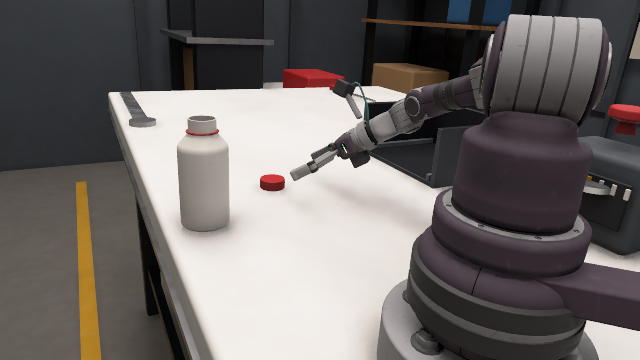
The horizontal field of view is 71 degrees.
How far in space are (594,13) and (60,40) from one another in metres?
3.435

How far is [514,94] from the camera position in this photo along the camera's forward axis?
280mm

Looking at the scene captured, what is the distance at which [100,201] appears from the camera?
2.693m

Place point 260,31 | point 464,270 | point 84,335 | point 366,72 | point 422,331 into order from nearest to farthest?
point 464,270 → point 422,331 → point 84,335 → point 260,31 → point 366,72

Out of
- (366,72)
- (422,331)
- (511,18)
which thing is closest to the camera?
(511,18)

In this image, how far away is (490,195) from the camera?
29.8 cm

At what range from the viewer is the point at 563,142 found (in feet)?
0.915

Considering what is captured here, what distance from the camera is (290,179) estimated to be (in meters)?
0.801

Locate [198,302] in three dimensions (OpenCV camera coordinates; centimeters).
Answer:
(-12.4, 12.5, 45.3)

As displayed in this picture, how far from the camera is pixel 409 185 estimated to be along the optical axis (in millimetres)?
807

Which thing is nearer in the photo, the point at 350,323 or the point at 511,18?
the point at 511,18

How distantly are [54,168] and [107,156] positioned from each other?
1.166 feet

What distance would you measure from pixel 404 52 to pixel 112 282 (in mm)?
3308

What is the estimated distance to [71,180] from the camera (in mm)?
2981

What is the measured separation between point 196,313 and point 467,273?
10.73 inches

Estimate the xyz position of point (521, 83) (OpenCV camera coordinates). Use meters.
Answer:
(0.125, -0.060, 0.275)

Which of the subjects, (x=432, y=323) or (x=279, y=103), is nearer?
(x=432, y=323)

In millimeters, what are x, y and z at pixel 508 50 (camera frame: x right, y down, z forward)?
(116, -80, 274)

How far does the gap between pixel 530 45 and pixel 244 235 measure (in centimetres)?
42.4

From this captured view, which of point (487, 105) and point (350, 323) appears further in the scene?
point (350, 323)

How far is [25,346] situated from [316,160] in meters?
1.466

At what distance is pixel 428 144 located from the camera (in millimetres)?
1045

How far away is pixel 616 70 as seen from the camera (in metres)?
2.672
